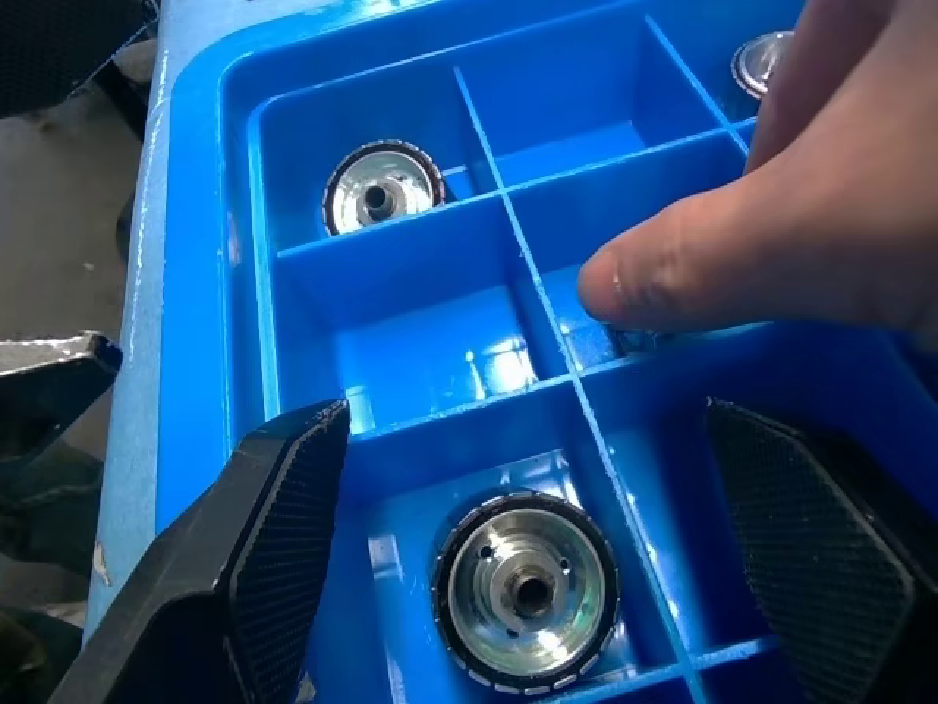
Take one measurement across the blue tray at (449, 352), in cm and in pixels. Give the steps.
Real size ≈ 13.6 cm
Opposite edges: (163, 352), (897, 352)
Apparent size = 897 − 163 = 734 px
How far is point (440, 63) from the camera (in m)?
0.158
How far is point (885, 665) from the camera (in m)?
0.061
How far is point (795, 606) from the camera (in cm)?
7.6
